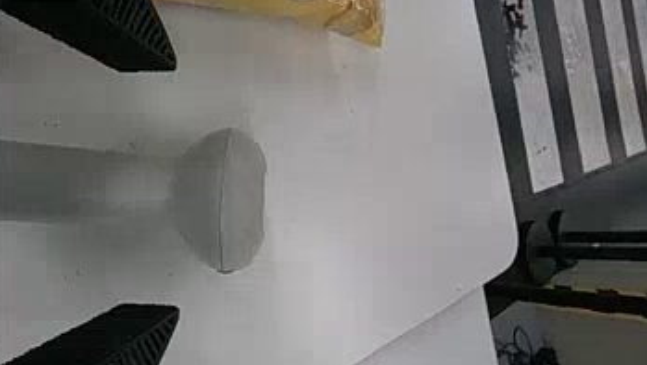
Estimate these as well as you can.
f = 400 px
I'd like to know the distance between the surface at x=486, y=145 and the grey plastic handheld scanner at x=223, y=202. 34.3 centimeters
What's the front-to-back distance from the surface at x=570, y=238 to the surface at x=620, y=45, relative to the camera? 108.8 centimeters
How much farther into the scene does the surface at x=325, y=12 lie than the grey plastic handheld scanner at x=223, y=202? 8.1 centimeters
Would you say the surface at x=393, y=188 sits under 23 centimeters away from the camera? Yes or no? no
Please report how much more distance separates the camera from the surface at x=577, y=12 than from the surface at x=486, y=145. 234.8 centimeters
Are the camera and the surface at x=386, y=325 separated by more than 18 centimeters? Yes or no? yes
